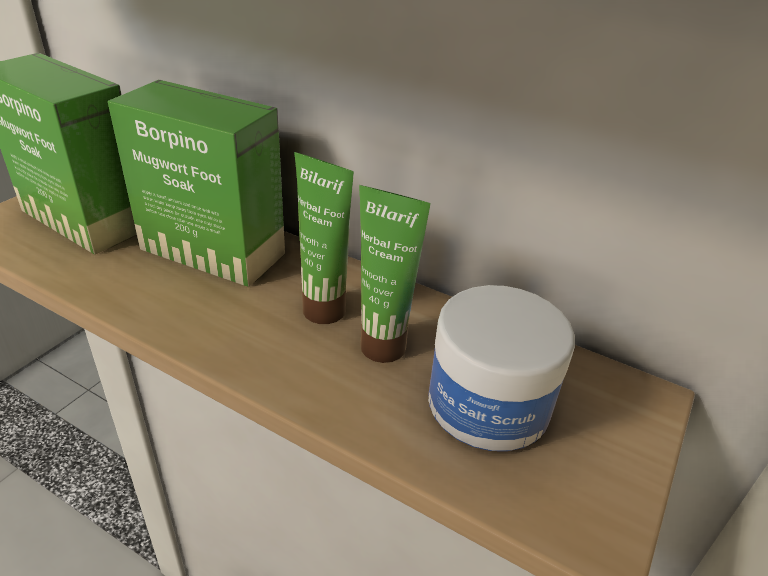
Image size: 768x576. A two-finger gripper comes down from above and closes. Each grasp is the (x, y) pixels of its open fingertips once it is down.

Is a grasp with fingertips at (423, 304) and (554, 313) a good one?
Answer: No

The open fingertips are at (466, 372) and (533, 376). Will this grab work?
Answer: No

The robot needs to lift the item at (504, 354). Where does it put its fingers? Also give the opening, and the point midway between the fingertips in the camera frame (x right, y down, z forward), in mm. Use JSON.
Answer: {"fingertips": [[427, 345], [571, 381]], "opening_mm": 90, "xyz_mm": [70, 47, 386]}

